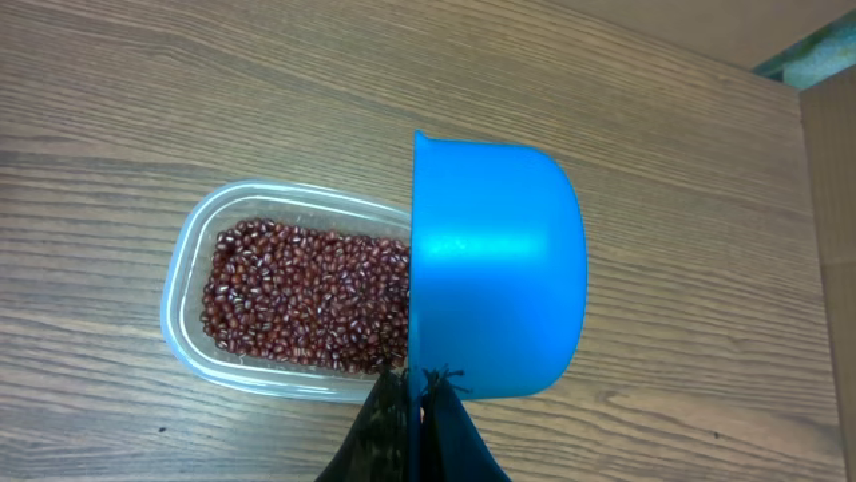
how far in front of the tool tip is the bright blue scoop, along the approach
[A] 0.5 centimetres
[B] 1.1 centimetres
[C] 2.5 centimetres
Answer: [C] 2.5 centimetres
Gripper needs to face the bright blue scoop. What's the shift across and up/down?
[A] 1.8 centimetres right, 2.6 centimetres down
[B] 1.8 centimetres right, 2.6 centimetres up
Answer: [B] 1.8 centimetres right, 2.6 centimetres up
